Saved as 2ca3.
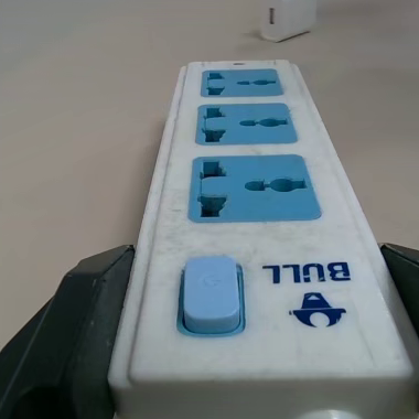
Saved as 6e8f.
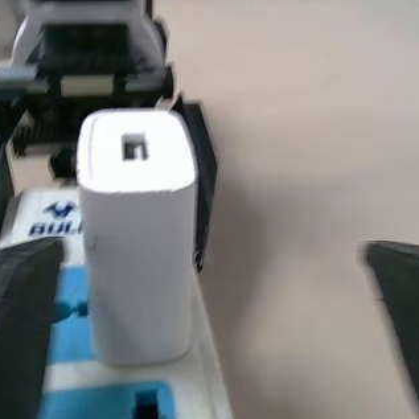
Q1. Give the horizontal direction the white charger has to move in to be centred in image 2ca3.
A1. Left.

